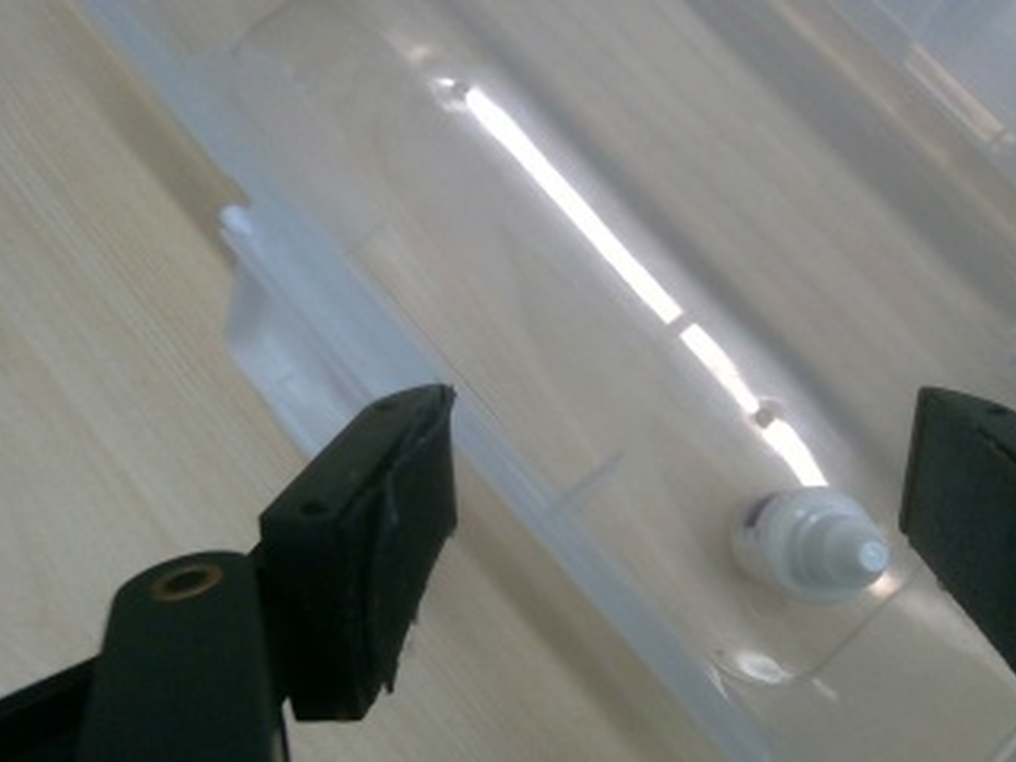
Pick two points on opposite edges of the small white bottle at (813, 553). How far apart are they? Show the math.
Real size ~ 3.2 cm
Edge pixels: (775, 496), (844, 599)
Size in the image = sqrt((844 - 775)**2 + (599 - 496)**2) = 124 px
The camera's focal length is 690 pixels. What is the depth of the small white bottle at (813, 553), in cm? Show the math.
Distance from the camera = focal length * real size / size in the image = 690 * 3.2 / 124 = 17.8 cm
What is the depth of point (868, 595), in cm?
23.1
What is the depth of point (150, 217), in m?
0.244
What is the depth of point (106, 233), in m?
0.242
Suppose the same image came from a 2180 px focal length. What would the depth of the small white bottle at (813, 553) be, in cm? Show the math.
Distance from the camera = focal length * real size / size in the image = 2180 * 3.2 / 124 = 56.3 cm
